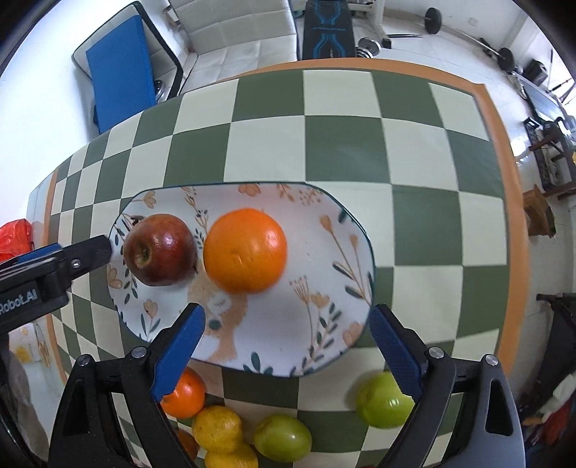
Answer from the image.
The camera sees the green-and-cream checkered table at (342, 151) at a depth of 19.1 cm.
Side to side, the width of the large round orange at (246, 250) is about 6.0 cm.
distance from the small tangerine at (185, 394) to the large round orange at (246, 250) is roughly 15.9 cm
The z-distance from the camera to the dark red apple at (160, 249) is 14.8 cm.
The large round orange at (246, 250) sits 14.1 cm from the camera.
